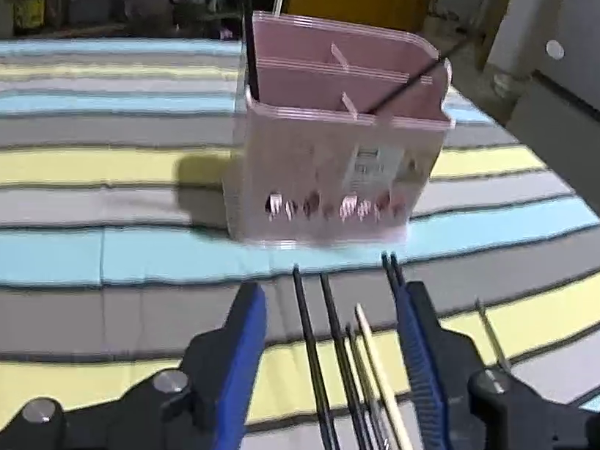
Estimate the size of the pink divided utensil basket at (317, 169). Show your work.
Physical span ≈ 17.1 cm
Edge pixels: (324, 243), (358, 26)
Span in pixels = √((358 - 324)² + (243 - 26)²) = 220 px
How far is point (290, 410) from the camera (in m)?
0.226
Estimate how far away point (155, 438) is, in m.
0.062
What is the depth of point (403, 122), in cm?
29.0
